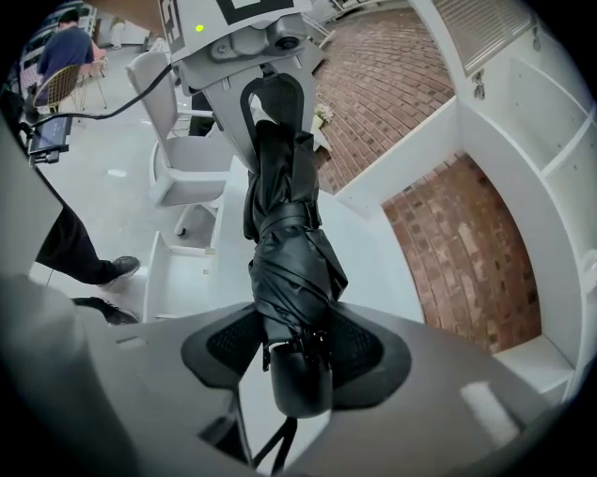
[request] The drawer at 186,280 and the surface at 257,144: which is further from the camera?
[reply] The drawer at 186,280.
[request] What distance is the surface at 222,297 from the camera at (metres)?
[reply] Approximately 0.208 m.
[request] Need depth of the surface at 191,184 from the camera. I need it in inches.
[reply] Approximately 17.5 in.
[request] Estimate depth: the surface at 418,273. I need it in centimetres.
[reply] Approximately 52.7 cm.
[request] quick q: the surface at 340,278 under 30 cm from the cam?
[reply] Yes.
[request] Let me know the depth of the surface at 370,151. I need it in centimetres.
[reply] Approximately 71.5 cm.
